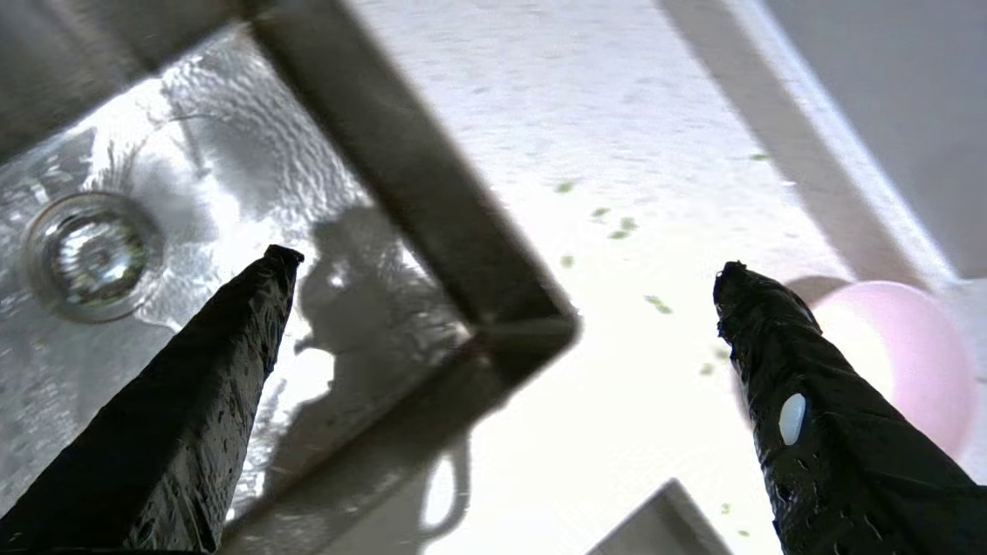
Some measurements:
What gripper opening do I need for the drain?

11.6 cm

